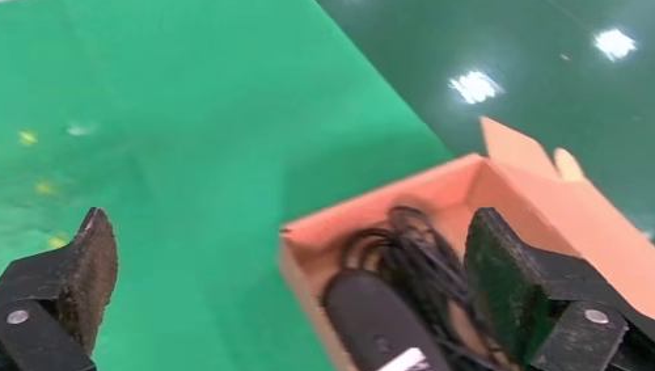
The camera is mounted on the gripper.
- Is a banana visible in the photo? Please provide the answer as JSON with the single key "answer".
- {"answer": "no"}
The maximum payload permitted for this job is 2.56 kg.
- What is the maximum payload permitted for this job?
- The maximum permitted payload is 2.56 kg.
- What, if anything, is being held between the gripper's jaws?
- Nothing is held.
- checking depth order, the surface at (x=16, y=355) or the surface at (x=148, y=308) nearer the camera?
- the surface at (x=16, y=355)
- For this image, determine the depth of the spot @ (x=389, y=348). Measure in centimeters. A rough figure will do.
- 37 centimeters
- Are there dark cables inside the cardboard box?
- Yes, there are.
